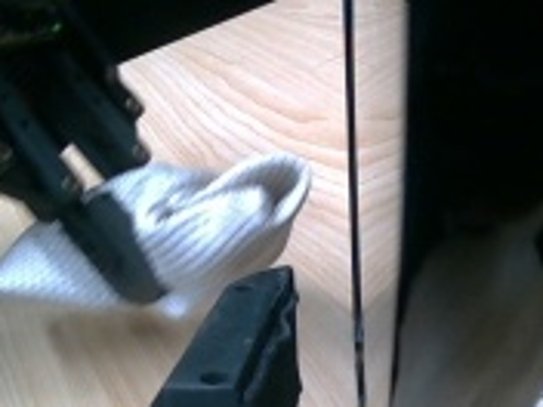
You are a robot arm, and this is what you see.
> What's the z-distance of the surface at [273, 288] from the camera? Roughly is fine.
10 centimetres
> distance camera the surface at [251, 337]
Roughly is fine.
8 centimetres
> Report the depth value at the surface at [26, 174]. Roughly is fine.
23 centimetres
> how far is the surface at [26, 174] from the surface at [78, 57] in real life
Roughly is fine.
6 centimetres
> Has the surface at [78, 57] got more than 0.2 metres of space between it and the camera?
Yes
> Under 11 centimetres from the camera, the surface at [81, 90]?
No
